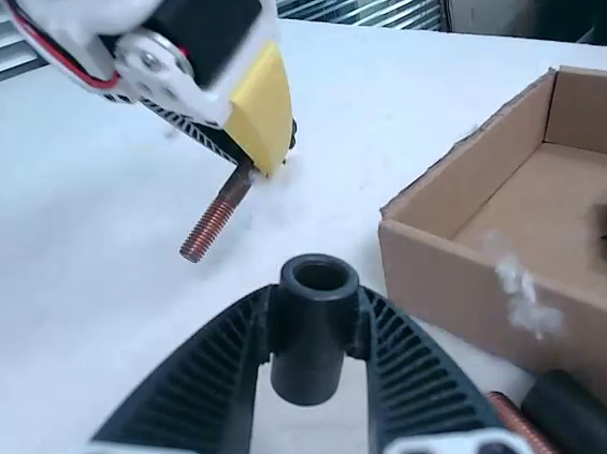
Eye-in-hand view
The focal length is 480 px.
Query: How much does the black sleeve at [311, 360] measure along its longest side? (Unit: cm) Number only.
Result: 4.1
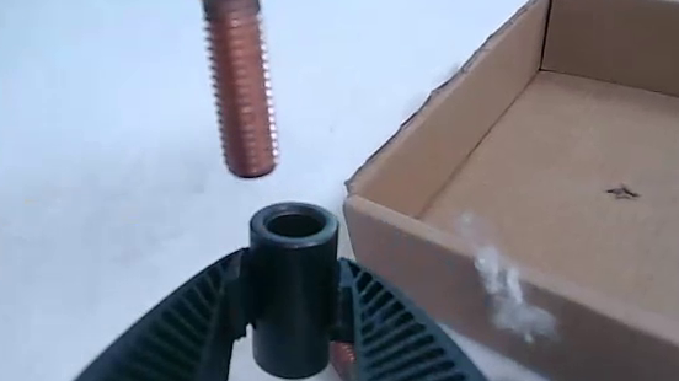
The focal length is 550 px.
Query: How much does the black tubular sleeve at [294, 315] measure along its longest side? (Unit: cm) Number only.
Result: 4.0
